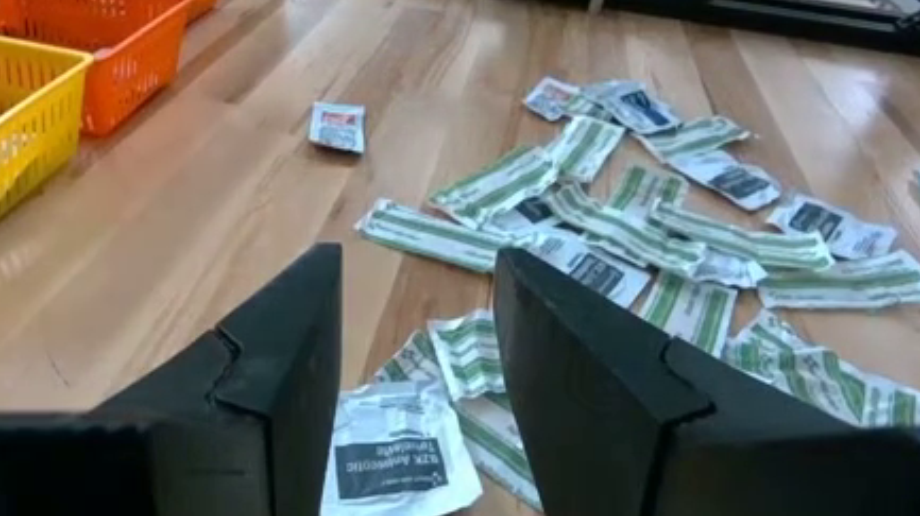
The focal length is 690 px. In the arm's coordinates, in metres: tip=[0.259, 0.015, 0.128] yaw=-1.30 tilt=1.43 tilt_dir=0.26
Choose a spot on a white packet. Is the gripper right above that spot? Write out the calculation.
White packet: pixel (398, 459)
Going straight down, the gripper lands: below the image
Gap right in the image ≈ 0.015 m
Gap up in the image ≈ 0.073 m
Image right, in the arm's axes = (cos(yaw), sin(yaw)) = (cos(-1.30), sin(-1.30)) = (0.267, -0.964)
Image up, in the arm's axes = (-sin(yaw), cos(yaw)) = (0.964, 0.267)
Move = gap right * image right + gap up * image up = 0.015 * (0.267, -0.964) + 0.073 * (0.964, 0.267) = (0.074, 0.005) m
Goal = tip + move = (0.259, 0.015) + (0.074, 0.005) = (0.333, 0.020) m
Distance to move = sqrt(0.074^2 + 0.005^2) = 0.074 m
Lined up (within 0.02 m)? 0.074 >= 0.02, so no
